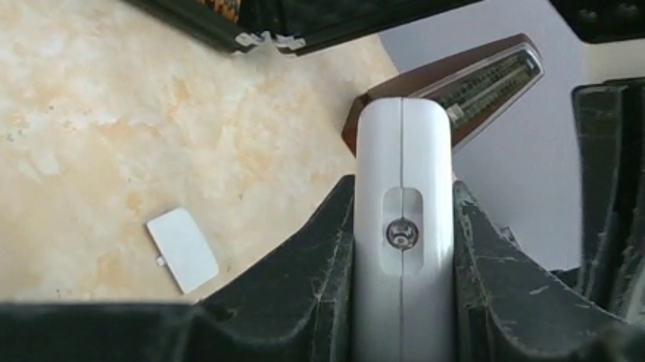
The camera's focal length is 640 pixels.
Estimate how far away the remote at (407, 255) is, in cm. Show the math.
Real size ≈ 1.6 cm
Edges: (355, 255), (452, 255)
Size in the image = 452 - 355 = 97 px
Distance from the camera = focal length * real size / size in the image = 640 * 1.6 / 97 = 10.6 cm
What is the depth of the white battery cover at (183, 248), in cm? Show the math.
Real size ≈ 4.9 cm
Edges: (165, 213), (202, 283)
Size in the image = sqrt((202 - 165)^2 + (283 - 213)^2) = 79 px
Distance from the camera = focal length * real size / size in the image = 640 * 4.9 / 79 = 39.7 cm
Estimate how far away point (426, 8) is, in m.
0.550
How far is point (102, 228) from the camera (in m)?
0.354
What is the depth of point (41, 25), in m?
0.387
